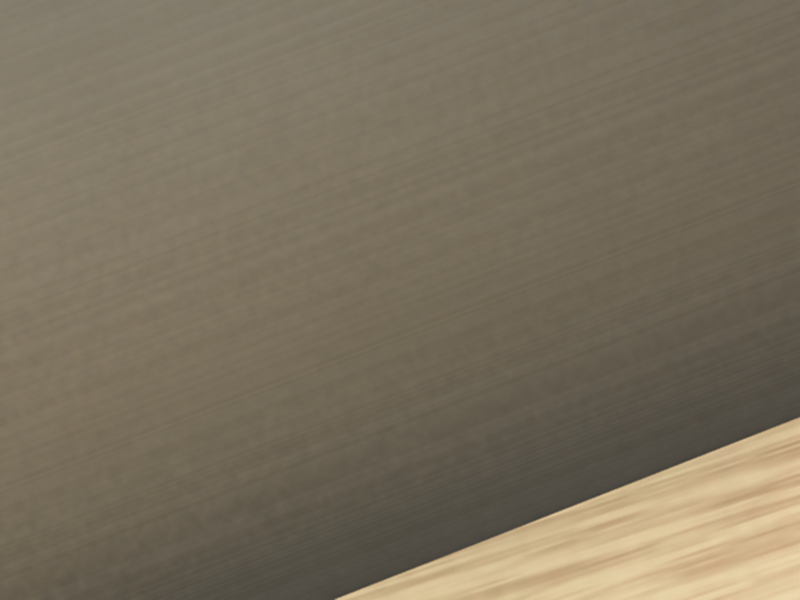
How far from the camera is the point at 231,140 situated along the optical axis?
323 millimetres

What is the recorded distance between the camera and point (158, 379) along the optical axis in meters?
0.351

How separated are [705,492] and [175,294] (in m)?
0.142

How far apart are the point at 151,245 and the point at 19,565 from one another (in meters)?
0.089

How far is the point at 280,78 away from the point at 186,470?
3.87 inches

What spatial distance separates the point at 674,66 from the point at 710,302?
0.211ft

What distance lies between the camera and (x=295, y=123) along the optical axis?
0.324 m

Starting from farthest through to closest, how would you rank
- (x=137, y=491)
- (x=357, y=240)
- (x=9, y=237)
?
(x=137, y=491), (x=357, y=240), (x=9, y=237)

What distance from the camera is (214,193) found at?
329 millimetres

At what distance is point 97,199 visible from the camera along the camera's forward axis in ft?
1.058

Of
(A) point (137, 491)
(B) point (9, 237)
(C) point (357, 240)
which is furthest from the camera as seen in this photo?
(A) point (137, 491)

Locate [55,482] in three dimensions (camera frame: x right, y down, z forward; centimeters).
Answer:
(-7.6, 4.0, 35.9)

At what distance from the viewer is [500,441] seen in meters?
0.386

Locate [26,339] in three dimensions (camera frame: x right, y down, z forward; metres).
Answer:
(-0.077, 0.008, 0.337)

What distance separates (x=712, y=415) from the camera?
15.70 inches

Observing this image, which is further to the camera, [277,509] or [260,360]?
[277,509]

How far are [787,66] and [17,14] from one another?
160 millimetres

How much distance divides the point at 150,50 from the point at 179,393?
82mm

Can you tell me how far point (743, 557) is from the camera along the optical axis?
0.378m

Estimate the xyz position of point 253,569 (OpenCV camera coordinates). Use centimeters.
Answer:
(-3.5, 6.4, 38.9)

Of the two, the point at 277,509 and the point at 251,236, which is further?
the point at 277,509

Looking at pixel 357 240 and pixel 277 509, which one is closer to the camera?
pixel 357 240

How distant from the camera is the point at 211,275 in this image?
0.339 meters
